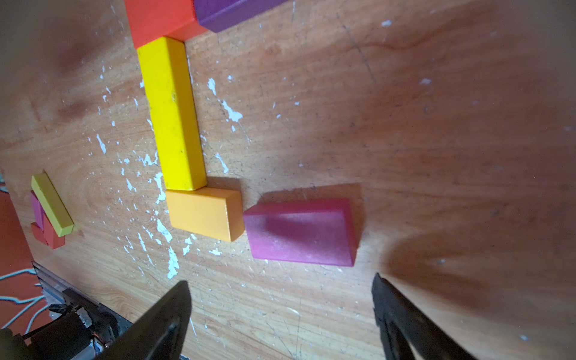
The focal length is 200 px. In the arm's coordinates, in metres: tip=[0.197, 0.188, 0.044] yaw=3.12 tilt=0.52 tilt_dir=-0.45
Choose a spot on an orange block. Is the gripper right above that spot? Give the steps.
Orange block: at (55, 241)
Going straight down, the gripper lands at: (298, 267)
Offset right in the picture ≈ -0.425 m
Offset up in the picture ≈ -0.109 m, ignoring height (the point only appears above the landing spot because of the viewpoint)
Picture right, in the arm's axes = (cos(yaw), sin(yaw)) = (cos(3.12), sin(3.12)) = (-1.000, 0.022)
Picture up, in the arm's axes = (-sin(yaw), cos(yaw)) = (-0.022, -1.000)
Move = offset right × picture right + offset up × picture up = -0.425 × (-1.000, 0.022) + (-0.109) × (-0.022, -1.000) = (0.427, 0.100) m
Goal = tip + move = (0.197, 0.188) + (0.427, 0.100) = (0.624, 0.288) m
Length of the move = √(0.427² + 0.100²) = 0.439 m
Lined up (within 0.02 m)? 0.439 ≥ 0.02, so no
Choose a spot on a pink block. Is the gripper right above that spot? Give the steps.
Pink block: at (301, 231)
Going straight down, the gripper lands at: (298, 267)
Offset right in the picture ≈ 0.002 m
Offset up in the picture ≈ 0.021 m
Picture right, in the arm's axes = (cos(yaw), sin(yaw)) = (cos(3.12), sin(3.12)) = (-1.000, 0.022)
Picture up, in the arm's axes = (-sin(yaw), cos(yaw)) = (-0.022, -1.000)
Move = offset right × picture right + offset up × picture up = 0.002 × (-1.000, 0.022) + 0.021 × (-0.022, -1.000) = (-0.002, -0.021) m
Goal = tip + move = (0.197, 0.188) + (-0.002, -0.021) = (0.195, 0.167) m
Length of the move = √((-0.002)² + (-0.021)²) = 0.021 m
Lined up (within 0.02 m)? 0.021 ≥ 0.02, so no
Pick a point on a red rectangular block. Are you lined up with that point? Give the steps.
Red rectangular block: at (157, 19)
Going straight down, the gripper lands at: (298, 267)
Offset right in the picture ≈ -0.094 m
Offset up in the picture ≈ 0.126 m
Picture right, in the arm's axes = (cos(yaw), sin(yaw)) = (cos(3.12), sin(3.12)) = (-1.000, 0.022)
Picture up, in the arm's axes = (-sin(yaw), cos(yaw)) = (-0.022, -1.000)
Move = offset right × picture right + offset up × picture up = -0.094 × (-1.000, 0.022) + 0.126 × (-0.022, -1.000) = (0.091, -0.128) m
Goal = tip + move = (0.197, 0.188) + (0.091, -0.128) = (0.288, 0.060) m
Length of the move = √(0.091² + (-0.128)²) = 0.157 m
Lined up (within 0.02 m)? 0.157 ≥ 0.02, so no
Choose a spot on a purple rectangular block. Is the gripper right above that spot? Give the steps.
Purple rectangular block: at (219, 14)
Going straight down, the gripper lands at: (298, 267)
Offset right in the picture ≈ -0.047 m
Offset up in the picture ≈ 0.121 m
Picture right, in the arm's axes = (cos(yaw), sin(yaw)) = (cos(3.12), sin(3.12)) = (-1.000, 0.022)
Picture up, in the arm's axes = (-sin(yaw), cos(yaw)) = (-0.022, -1.000)
Move = offset right × picture right + offset up × picture up = -0.047 × (-1.000, 0.022) + 0.121 × (-0.022, -1.000) = (0.044, -0.122) m
Goal = tip + move = (0.197, 0.188) + (0.044, -0.122) = (0.241, 0.066) m
Length of the move = √(0.044² + (-0.122)²) = 0.130 m
Lined up (within 0.02 m)? 0.130 ≥ 0.02, so no
